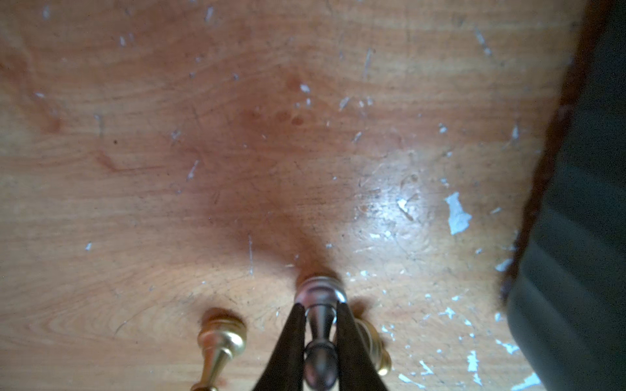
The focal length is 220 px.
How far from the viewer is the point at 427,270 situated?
107 millimetres

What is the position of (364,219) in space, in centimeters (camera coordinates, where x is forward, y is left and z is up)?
(9.5, -2.1, -1.2)

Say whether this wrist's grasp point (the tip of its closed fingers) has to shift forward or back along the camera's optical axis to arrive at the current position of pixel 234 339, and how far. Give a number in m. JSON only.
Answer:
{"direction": "forward", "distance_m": 0.019}

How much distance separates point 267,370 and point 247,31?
9.5 centimetres

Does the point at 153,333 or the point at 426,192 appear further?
the point at 153,333

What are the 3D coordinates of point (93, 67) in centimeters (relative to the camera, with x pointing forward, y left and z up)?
(7.2, 7.4, 3.8)

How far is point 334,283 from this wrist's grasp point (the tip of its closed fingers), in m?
0.015

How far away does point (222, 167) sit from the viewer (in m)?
0.086

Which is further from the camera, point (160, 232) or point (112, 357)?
point (112, 357)

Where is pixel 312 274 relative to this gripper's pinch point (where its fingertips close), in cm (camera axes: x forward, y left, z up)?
(1.2, 0.2, 1.1)

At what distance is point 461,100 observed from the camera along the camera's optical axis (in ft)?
0.251

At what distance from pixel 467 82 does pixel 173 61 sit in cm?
9.8

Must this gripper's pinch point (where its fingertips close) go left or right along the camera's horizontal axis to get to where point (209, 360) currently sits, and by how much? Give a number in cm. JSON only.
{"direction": "left", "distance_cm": 5.3}

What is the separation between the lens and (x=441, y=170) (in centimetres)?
8.6

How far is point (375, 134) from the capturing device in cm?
8.1

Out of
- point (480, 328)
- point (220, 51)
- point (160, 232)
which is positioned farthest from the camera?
point (480, 328)

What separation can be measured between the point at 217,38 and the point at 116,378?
202 mm

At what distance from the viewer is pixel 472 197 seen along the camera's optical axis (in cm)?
9.1

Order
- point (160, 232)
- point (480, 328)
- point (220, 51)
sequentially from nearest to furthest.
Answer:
point (220, 51) < point (160, 232) < point (480, 328)

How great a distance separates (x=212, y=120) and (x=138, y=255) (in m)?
0.074

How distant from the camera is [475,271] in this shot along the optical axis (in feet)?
0.351

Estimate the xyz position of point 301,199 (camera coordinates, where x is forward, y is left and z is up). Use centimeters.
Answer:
(9.2, 0.6, -0.4)

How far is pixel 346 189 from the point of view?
90 mm

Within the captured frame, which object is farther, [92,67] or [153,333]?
[153,333]

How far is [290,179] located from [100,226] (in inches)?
3.45

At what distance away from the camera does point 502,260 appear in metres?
0.104
